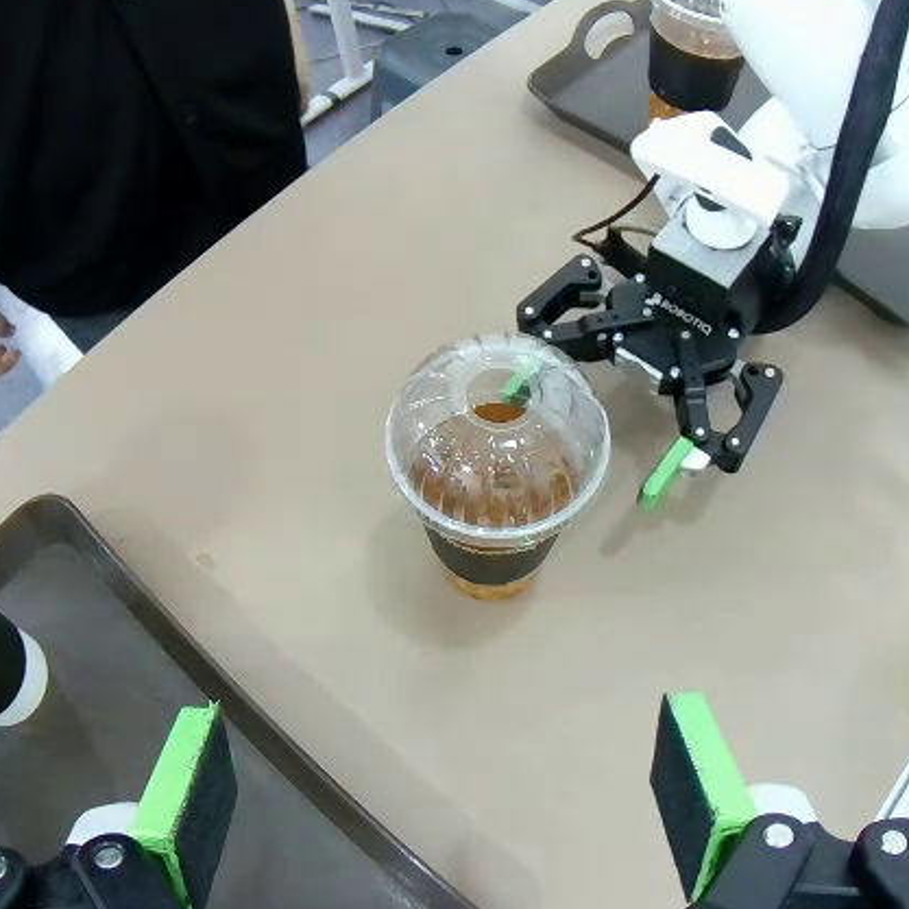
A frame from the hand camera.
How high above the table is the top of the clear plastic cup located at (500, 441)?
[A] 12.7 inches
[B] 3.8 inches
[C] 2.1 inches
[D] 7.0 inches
[D] 7.0 inches
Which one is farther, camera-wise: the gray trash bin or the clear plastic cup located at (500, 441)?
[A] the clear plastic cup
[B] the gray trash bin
[B] the gray trash bin
